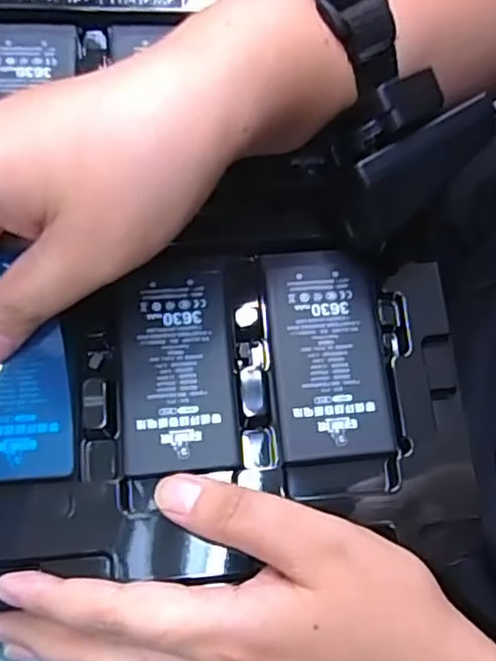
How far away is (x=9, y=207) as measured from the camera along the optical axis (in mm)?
202

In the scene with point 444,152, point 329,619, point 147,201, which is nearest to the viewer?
point 329,619

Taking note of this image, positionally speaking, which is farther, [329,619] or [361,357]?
[361,357]

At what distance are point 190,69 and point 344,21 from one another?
6.2 centimetres

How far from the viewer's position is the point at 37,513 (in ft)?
0.745

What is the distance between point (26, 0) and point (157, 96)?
0.151m

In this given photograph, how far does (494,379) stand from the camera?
0.336 metres

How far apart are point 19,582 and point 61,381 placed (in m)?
0.074

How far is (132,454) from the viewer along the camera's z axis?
0.236 meters

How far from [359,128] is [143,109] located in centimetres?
7.9

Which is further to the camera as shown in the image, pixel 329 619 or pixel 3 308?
pixel 3 308

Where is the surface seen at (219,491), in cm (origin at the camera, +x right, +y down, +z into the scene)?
(-0.9, 5.4, 20.7)

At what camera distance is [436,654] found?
0.630 feet

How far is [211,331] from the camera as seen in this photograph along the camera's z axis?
257mm

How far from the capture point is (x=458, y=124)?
24.6 cm

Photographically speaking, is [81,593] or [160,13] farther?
[160,13]

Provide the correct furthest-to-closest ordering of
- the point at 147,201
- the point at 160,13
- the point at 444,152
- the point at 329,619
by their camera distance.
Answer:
1. the point at 160,13
2. the point at 444,152
3. the point at 147,201
4. the point at 329,619

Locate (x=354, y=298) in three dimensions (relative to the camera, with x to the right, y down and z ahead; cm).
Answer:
(4.3, -1.2, 26.2)

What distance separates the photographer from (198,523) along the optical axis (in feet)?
0.677

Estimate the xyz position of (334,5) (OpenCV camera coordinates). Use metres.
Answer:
(0.030, -0.108, 0.235)

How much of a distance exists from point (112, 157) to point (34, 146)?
2.2 cm

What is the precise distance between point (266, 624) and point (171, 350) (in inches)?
4.41

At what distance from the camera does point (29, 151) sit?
0.199 metres
